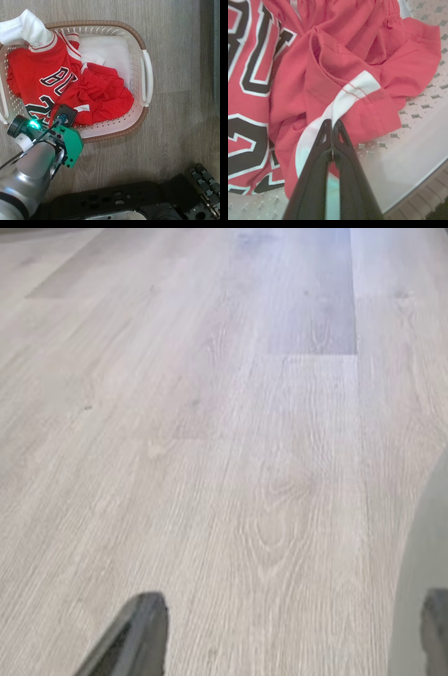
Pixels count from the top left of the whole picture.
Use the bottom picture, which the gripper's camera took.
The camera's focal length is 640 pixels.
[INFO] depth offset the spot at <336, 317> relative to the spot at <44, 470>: 16 inches
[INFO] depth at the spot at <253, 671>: 23 inches
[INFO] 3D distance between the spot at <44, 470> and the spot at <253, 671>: 18 inches
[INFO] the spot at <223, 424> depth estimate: 39 inches
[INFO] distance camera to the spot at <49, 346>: 50 inches
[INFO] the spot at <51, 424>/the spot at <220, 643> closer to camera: The spot at <220, 643>
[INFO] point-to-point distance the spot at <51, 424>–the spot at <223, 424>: 10 inches
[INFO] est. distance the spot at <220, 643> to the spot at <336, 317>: 34 inches
